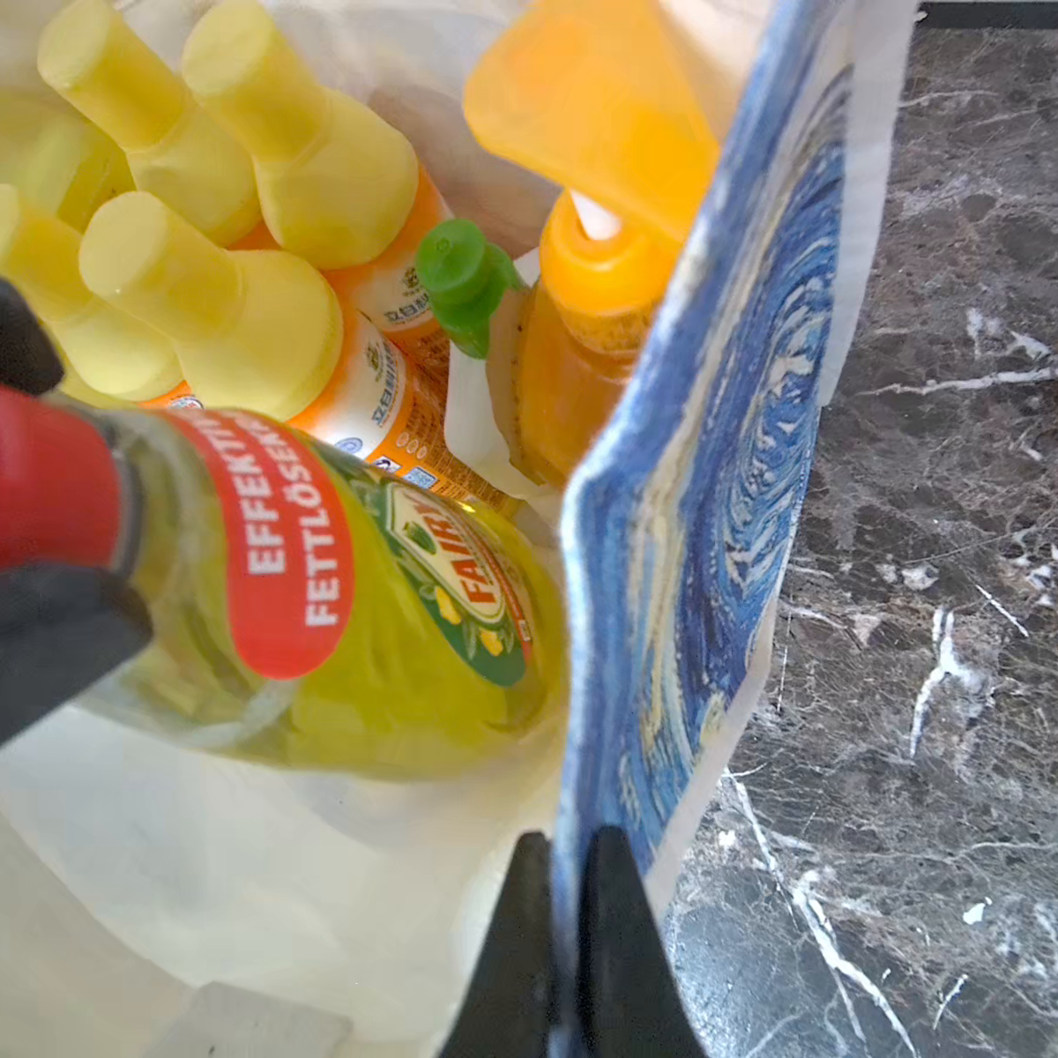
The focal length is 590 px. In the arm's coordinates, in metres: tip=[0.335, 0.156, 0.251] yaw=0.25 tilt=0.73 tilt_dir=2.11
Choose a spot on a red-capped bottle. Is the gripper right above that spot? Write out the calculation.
Red-capped bottle: pixel (368, 606)
Going straight down, the gripper lands at: (682, 732)
Gap right in the image ≈ -0.033 m
Gap up in the image ≈ 0.037 m
Image right, in the arm's axes = (cos(yaw), sin(yaw)) = (cos(0.25), sin(0.25)) = (0.969, 0.247)
Image up, in the arm's axes = (-sin(yaw), cos(yaw)) = (-0.247, 0.969)
Move = gap right × image right + gap up × image up = -0.033 × (0.969, 0.247) + 0.037 × (-0.247, 0.969) = (-0.041, 0.028) m
Goal = tip + move = (0.335, 0.156) + (-0.041, 0.028) = (0.294, 0.184) m
Distance to move = √((-0.041)² + 0.028²) = 0.050 m
Lined up (within 0.02 m)? 0.050 ≥ 0.02, so no
